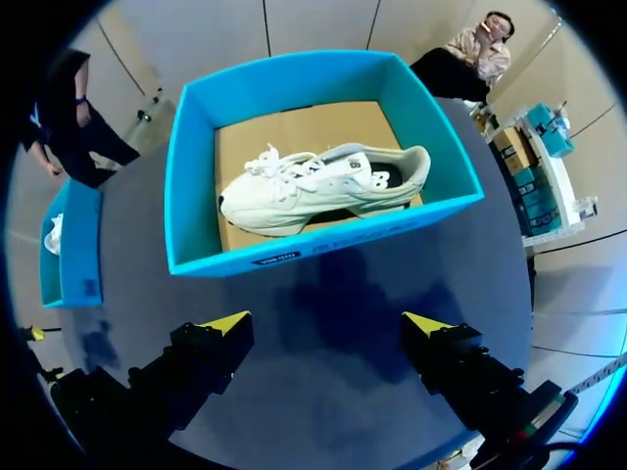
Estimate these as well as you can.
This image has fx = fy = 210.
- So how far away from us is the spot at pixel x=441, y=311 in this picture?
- Seen from the camera, the spot at pixel x=441, y=311 lies at a depth of 31cm.
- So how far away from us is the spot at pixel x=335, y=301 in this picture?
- Seen from the camera, the spot at pixel x=335, y=301 lies at a depth of 31cm.
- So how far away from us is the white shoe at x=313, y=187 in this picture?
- Seen from the camera, the white shoe at x=313, y=187 lies at a depth of 22cm.
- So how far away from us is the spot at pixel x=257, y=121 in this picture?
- Seen from the camera, the spot at pixel x=257, y=121 lies at a depth of 34cm.
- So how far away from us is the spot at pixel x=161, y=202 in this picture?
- Seen from the camera, the spot at pixel x=161, y=202 lies at a depth of 31cm.
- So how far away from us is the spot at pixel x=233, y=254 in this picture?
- Seen from the camera, the spot at pixel x=233, y=254 lies at a depth of 17cm.
